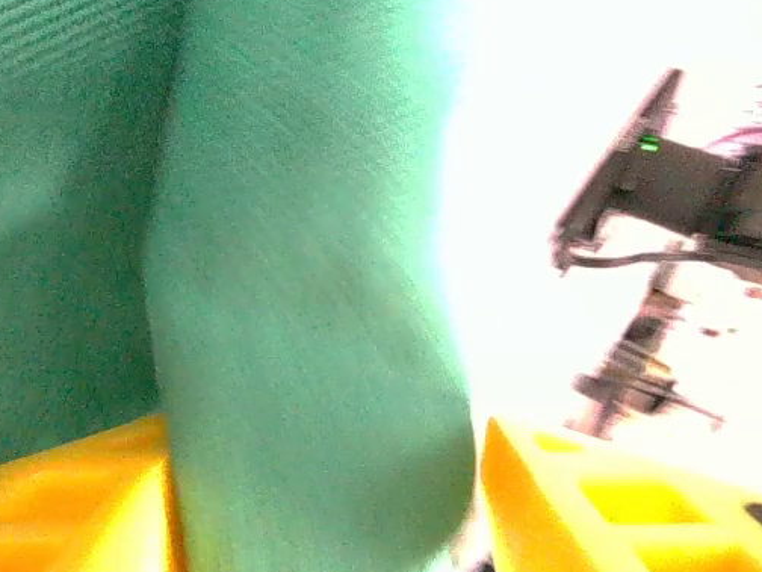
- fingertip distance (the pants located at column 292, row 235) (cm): 3.8
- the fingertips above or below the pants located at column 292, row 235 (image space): below
